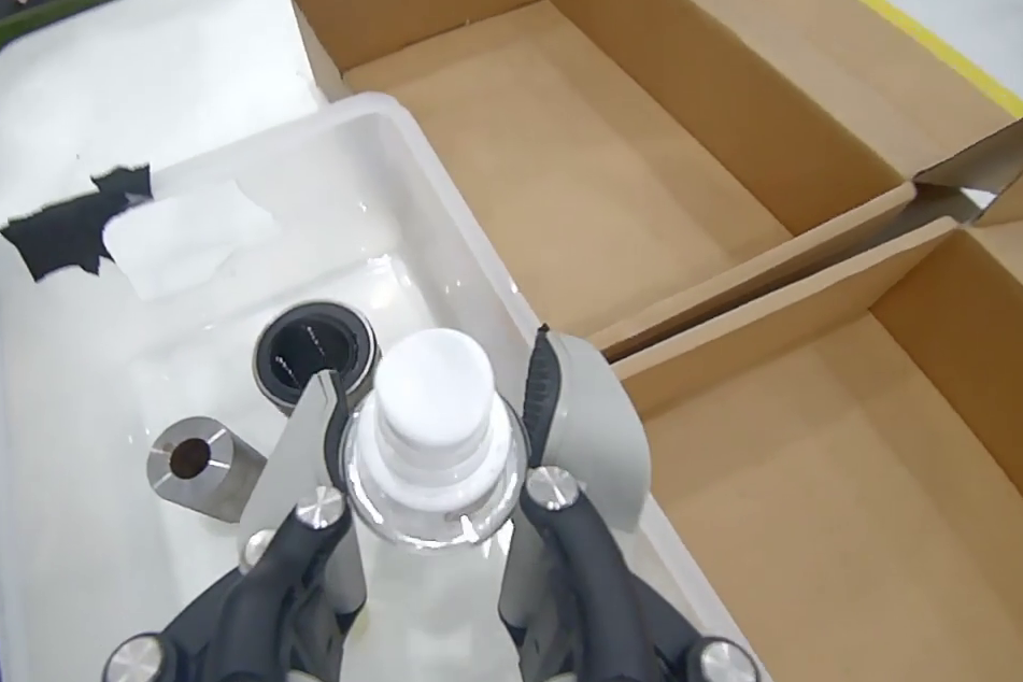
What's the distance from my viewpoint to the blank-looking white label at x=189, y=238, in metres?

~0.248 m

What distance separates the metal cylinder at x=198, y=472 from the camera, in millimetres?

~226 mm

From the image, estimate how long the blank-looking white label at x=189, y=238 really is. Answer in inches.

~2.9 in

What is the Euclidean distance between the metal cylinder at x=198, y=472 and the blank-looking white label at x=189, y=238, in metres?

~0.113 m

